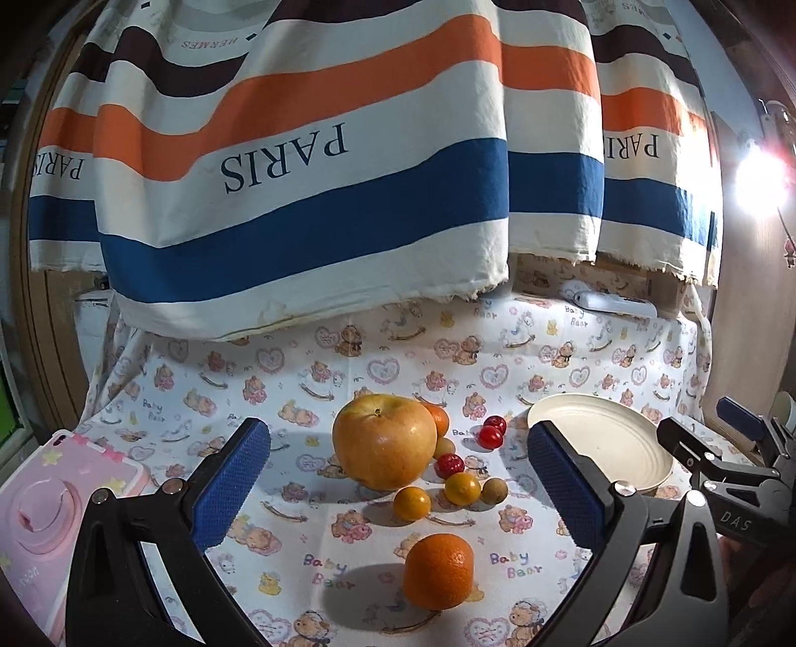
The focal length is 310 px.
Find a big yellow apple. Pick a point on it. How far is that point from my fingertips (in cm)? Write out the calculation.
Where the fingertips would meet: pixel (395, 411), depth ≈ 13.1 cm
Big yellow apple: pixel (382, 434), depth ≈ 20.7 cm
Forward = object depth - fingertip depth = 20.7 - 13.1 = 7.6 cm
Right of the fingertips ≈ -0.9 cm
Down from the fingertips ≈ 3.7 cm
Total distance = √(forward² + right² + down²) = √(7.6² + (-0.9)² + 3.7²) = 8.5 cm
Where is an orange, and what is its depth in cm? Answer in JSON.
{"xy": [438, 574], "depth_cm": 12.1}
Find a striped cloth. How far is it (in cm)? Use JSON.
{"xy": [263, 164], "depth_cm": 23.1}
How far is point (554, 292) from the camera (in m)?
0.402
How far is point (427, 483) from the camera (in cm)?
24.8
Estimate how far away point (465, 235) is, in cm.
20.2
